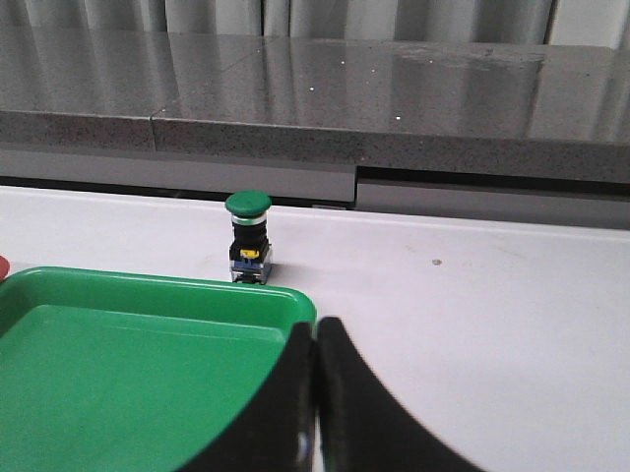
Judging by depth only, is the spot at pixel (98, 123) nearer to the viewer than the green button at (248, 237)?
No
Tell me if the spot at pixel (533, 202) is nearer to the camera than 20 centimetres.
No
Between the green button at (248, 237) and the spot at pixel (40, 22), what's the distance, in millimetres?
995 millimetres
